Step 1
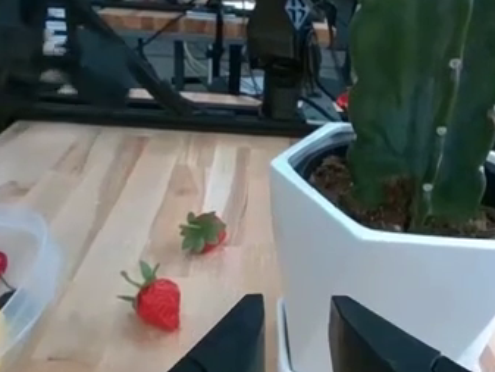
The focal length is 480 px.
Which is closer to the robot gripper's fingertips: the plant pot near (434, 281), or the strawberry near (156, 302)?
The plant pot
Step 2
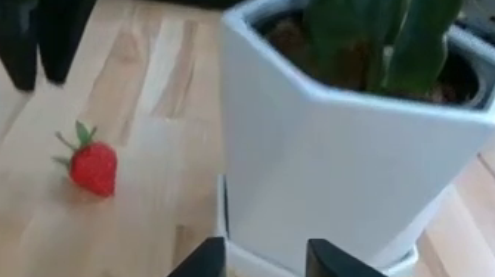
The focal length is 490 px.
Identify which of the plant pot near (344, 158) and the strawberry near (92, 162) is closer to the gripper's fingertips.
The plant pot
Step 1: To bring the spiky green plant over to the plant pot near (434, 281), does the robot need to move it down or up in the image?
Down
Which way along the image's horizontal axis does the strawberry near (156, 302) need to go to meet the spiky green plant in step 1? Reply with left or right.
Right
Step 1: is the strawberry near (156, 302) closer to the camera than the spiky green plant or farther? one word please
Farther
